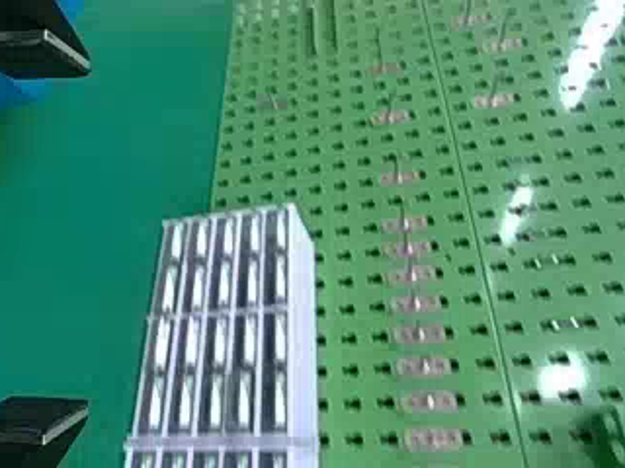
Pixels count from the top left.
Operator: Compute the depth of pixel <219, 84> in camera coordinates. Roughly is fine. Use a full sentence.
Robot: The camera sees pixel <219, 84> at a depth of 1003 mm.
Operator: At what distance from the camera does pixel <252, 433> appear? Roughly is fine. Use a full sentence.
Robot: The camera is separated from pixel <252, 433> by 496 mm.
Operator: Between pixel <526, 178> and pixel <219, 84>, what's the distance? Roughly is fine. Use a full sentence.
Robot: The segment joining pixel <526, 178> and pixel <219, 84> has a length of 698 mm.
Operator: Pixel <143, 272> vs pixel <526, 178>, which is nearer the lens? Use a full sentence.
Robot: Looking at pixel <143, 272> and pixel <526, 178>, what sits nearer the lens is pixel <143, 272>.
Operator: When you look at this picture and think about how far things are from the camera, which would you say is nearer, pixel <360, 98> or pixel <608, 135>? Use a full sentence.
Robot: Between pixel <360, 98> and pixel <608, 135>, the lens is nearest to pixel <608, 135>.
